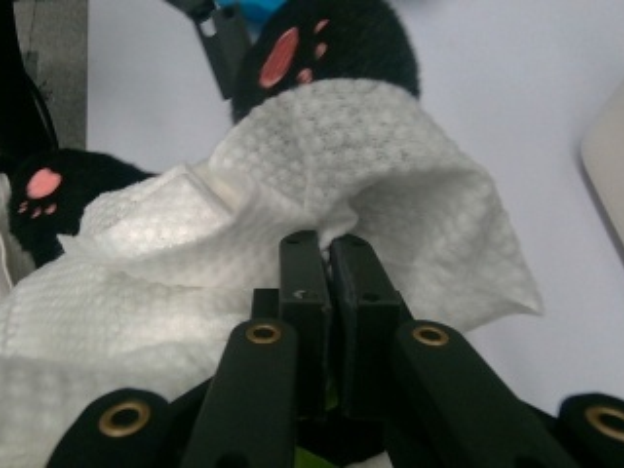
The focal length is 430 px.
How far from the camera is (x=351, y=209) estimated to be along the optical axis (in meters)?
0.114

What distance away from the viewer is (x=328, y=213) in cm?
10.8

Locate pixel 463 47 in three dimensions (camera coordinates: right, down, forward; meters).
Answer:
(0.118, -0.146, 0.341)

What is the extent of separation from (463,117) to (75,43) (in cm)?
150.0

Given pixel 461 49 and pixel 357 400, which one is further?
pixel 461 49

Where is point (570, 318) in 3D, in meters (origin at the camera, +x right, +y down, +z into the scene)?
(0.139, 0.046, 0.240)

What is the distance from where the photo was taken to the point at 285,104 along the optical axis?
0.098m

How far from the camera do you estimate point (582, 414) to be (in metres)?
0.057

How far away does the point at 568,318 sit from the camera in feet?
0.787

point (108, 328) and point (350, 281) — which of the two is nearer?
point (350, 281)

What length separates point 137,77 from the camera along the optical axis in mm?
323

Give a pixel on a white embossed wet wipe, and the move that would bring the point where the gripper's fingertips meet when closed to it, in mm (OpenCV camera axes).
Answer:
[334, 195], offset (5, -16, -9)

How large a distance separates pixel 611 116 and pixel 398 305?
0.245 m

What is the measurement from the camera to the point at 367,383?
78 millimetres

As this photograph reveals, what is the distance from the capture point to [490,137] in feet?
0.978

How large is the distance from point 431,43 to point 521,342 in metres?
0.237

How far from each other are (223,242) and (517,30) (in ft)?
1.157

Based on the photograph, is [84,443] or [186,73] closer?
[84,443]
